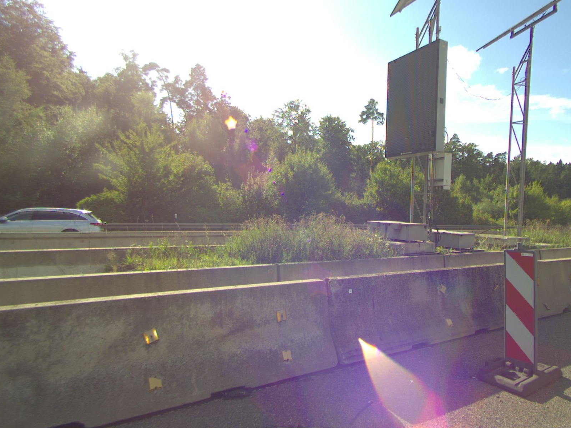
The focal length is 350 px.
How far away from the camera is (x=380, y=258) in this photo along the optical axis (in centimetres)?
581

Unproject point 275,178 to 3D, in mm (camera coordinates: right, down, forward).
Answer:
(-858, -3016, 31122)

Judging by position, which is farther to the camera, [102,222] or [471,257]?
[102,222]

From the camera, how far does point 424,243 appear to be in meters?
6.79

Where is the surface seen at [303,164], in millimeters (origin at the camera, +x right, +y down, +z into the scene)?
(1686, -4210, 31404)

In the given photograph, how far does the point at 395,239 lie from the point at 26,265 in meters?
5.98

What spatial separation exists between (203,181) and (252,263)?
974 inches

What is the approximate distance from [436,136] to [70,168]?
37.5 meters

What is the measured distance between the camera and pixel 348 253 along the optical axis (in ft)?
18.7

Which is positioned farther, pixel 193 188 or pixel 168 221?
pixel 193 188

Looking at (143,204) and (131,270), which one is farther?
(143,204)

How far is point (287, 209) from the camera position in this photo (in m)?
30.1

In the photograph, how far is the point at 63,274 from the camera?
5.17 m

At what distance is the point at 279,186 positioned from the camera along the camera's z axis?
1211 inches

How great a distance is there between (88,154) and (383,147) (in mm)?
37649

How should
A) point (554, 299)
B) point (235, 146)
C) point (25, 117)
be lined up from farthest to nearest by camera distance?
point (235, 146), point (25, 117), point (554, 299)

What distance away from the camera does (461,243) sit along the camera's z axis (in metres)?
7.42

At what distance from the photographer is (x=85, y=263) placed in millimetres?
5290

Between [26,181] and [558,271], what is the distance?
38.6m

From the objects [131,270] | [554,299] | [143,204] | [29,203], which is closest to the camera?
[131,270]

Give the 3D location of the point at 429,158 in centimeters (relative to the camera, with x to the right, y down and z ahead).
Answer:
(318, -116, 762)

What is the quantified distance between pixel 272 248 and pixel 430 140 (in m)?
3.74

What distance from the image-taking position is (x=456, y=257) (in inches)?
265
